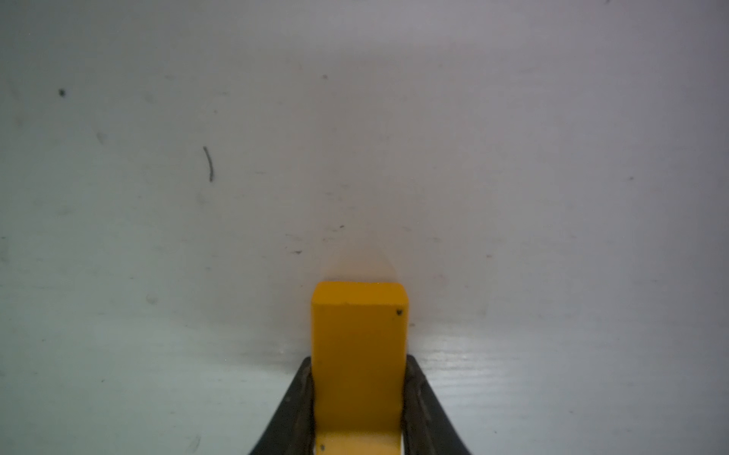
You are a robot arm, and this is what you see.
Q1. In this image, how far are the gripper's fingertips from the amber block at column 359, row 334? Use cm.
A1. 2.7

